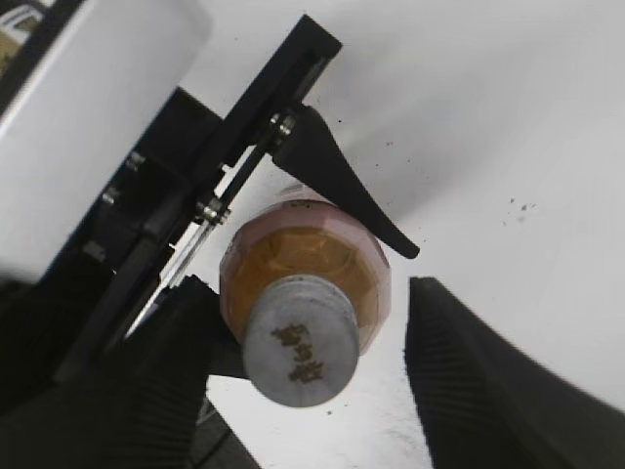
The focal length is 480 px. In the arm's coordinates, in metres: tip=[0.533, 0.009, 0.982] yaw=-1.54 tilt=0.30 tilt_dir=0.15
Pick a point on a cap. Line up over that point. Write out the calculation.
Cap: at (300, 341)
Going straight down, the gripper lands at: (310, 316)
Error right in the picture: about -0.002 m
Error up in the picture: about -0.003 m
Picture right, in the arm's axes = (cos(yaw), sin(yaw)) = (cos(-1.54), sin(-1.54)) = (0.031, -1.000)
Picture up, in the arm's axes = (-sin(yaw), cos(yaw)) = (1.000, 0.031)
Move = error right * picture right + error up * picture up = -0.002 * (0.031, -1.000) + (-0.003) * (1.000, 0.031) = (-0.003, 0.002) m
Target = tip + move = (0.533, 0.009) + (-0.003, 0.002) = (0.530, 0.011) m
Distance to move = sqrt((-0.003)^2 + 0.002^2) = 0.004 m
Lined up to begin with (within 0.02 m)? 0.004 < 0.02, so yes
